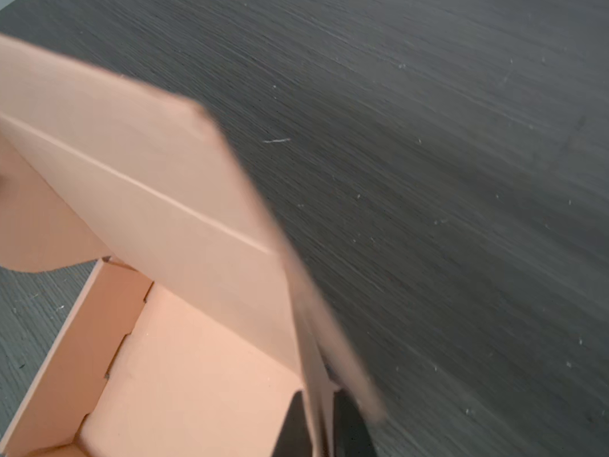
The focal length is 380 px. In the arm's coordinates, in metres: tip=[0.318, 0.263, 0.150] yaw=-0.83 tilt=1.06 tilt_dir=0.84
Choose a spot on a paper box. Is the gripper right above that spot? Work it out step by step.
Paper box: at (198, 332)
Going straight down, the gripper lands at: (362, 437)
Error right in the picture ≈ -0.096 m
Error up in the picture ≈ 0.052 m
Picture right, in the arm's axes = (cos(yaw), sin(yaw)) = (cos(-0.83), sin(-0.83)) = (0.675, -0.738)
Picture up, in the arm's axes = (-sin(yaw), cos(yaw)) = (0.738, 0.675)
Move = error right * picture right + error up * picture up = -0.096 * (0.675, -0.738) + 0.052 * (0.738, 0.675) = (-0.026, 0.106) m
New position = tip + move = (0.318, 0.263) + (-0.026, 0.106) = (0.292, 0.369) m
Distance to move = sqrt((-0.026)^2 + 0.106^2) = 0.109 m
Lined up (within 0.02 m)? 0.109 >= 0.02, so no
